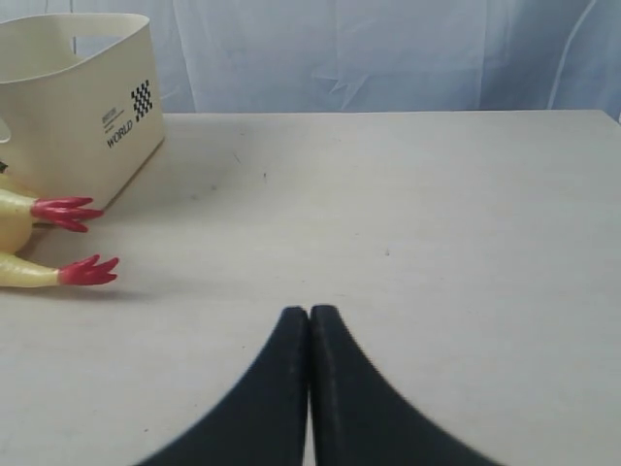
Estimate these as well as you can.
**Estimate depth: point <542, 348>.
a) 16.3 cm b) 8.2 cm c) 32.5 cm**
c

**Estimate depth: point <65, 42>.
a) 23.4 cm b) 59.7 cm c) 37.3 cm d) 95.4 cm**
b

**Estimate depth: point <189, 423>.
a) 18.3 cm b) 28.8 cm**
b

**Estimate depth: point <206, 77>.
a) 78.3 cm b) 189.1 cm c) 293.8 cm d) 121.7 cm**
a

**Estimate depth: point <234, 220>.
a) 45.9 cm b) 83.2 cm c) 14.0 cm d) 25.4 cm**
a

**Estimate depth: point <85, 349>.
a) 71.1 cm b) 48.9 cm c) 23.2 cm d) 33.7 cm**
d

